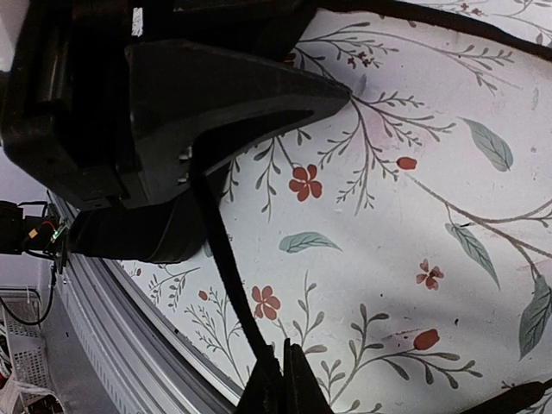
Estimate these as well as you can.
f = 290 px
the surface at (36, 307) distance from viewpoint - 585 mm.
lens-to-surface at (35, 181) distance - 550 mm.
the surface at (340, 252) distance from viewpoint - 123 mm.
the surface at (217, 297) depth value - 164 mm.
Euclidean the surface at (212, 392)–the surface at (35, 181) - 697 mm.
